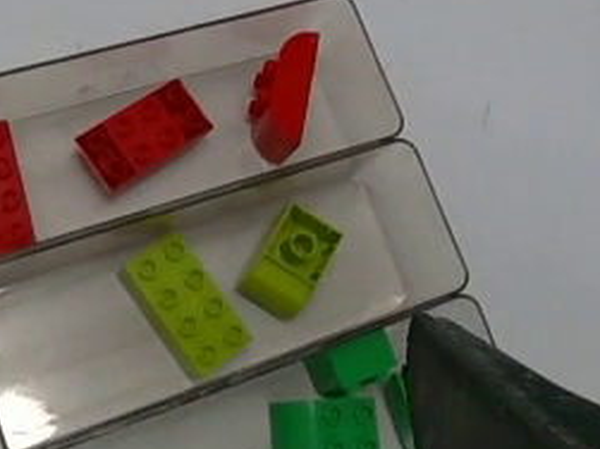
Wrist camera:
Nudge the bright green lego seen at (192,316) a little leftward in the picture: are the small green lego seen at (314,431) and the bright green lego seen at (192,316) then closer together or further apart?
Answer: further apart
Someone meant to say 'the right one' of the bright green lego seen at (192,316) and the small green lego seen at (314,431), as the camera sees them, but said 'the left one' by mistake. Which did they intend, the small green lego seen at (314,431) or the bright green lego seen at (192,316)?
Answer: the small green lego
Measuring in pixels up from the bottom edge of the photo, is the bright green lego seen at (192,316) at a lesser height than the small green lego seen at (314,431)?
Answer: no
